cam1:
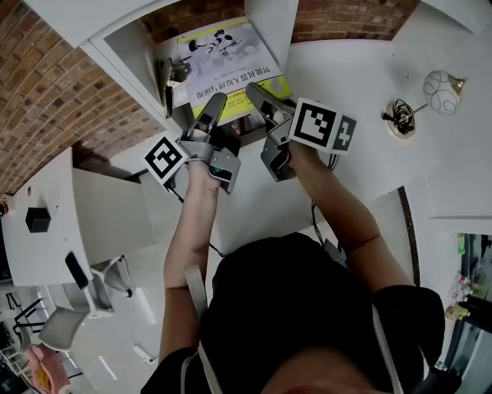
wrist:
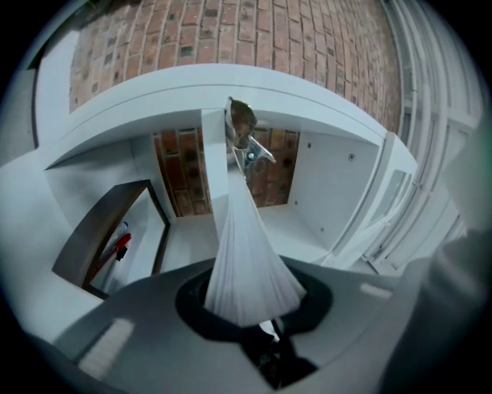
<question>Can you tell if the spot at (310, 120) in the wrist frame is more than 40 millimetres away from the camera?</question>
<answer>Yes</answer>
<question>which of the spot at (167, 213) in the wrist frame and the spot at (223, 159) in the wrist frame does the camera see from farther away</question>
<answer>spot at (167, 213) in the wrist frame</answer>
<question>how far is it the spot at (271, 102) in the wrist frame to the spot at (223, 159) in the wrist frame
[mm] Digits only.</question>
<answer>55</answer>
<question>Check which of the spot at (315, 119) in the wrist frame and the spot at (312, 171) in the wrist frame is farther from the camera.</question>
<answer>spot at (312, 171) in the wrist frame</answer>
